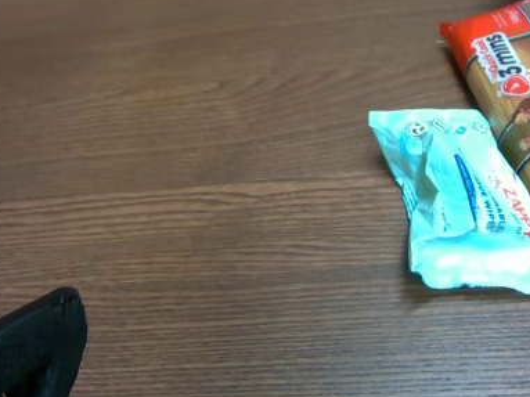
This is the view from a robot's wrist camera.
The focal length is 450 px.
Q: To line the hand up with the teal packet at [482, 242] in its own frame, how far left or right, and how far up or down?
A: 8.8 centimetres to the right, 7.1 centimetres down.
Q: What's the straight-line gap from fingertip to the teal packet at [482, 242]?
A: 16.4 centimetres.
